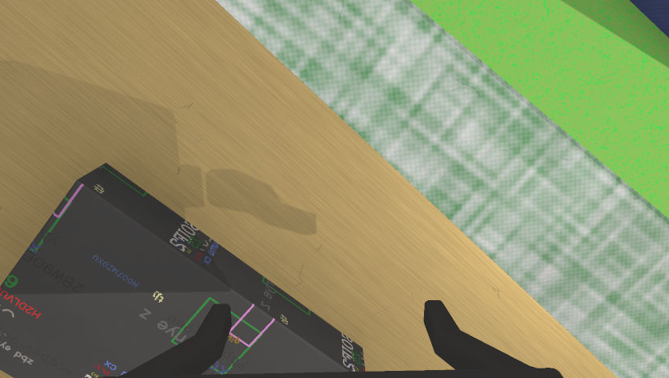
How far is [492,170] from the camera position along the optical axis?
0.671ft

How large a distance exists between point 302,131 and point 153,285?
8.6 cm

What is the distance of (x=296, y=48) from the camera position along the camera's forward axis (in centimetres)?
18.8

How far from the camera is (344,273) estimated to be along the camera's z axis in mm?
219

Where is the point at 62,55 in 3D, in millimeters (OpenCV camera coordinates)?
(-107, -52, 187)

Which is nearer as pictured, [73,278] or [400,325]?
[73,278]

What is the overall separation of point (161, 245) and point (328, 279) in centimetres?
7.6

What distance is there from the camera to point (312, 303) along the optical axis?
223 mm

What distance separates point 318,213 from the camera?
209mm

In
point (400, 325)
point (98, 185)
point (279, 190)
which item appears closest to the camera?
point (98, 185)

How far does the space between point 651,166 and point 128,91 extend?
1016 mm

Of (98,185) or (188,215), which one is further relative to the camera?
(188,215)

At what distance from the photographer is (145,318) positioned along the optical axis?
0.637 ft

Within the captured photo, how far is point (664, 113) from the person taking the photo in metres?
0.894

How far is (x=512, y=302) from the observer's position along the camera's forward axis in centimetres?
22.5

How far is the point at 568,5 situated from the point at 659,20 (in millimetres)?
154

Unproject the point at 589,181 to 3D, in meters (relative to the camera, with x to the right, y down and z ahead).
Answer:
(0.111, -0.003, 0.207)
